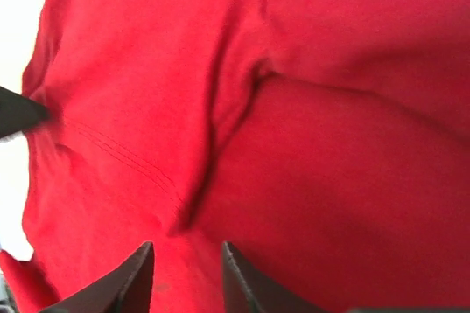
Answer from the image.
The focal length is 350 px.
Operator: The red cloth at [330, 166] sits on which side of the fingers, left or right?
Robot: right
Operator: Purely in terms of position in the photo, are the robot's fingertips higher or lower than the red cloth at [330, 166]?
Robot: lower
